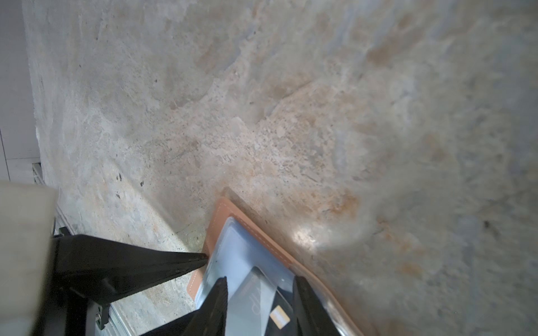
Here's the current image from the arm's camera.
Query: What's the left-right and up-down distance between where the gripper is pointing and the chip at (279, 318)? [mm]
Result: right by 11 and down by 32
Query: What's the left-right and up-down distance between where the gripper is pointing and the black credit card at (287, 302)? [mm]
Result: right by 15 and down by 20
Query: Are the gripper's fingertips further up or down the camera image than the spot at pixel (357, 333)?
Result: up
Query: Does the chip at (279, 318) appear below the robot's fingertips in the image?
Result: yes
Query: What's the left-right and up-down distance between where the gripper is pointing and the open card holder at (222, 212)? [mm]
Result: left by 29 and up by 5
